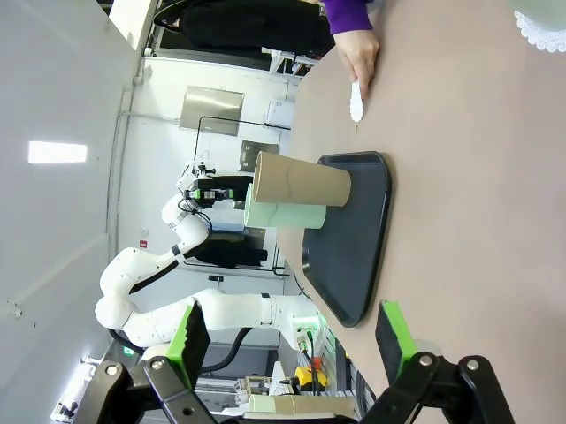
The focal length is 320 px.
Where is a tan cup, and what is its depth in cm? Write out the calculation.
Position in the image: (284, 180)
Edges: (301, 203), (303, 161)
Apparent size = sqrt((303 - 301)^2 + (203 - 161)^2) = 42 px
Physical size: about 7.0 cm
Depth = focal length * physical size / apparent size = 320 * 7.0 / 42 = 53.3 cm
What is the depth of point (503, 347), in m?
0.20
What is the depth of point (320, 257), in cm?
64.5
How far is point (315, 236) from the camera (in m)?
0.70
